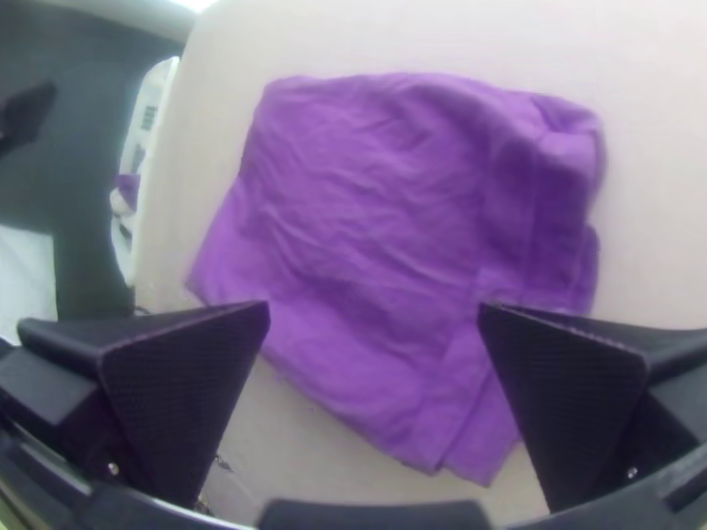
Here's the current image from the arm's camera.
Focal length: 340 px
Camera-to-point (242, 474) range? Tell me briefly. Roughly 42.1 centimeters from the viewpoint.
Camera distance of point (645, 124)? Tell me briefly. 13.1 centimeters.
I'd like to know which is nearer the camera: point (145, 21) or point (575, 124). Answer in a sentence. Point (575, 124) is nearer the lens.
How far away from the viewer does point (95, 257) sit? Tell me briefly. Somewhere near 105.3 centimeters.
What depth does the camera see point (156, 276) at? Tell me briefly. Around 57.7 centimeters.
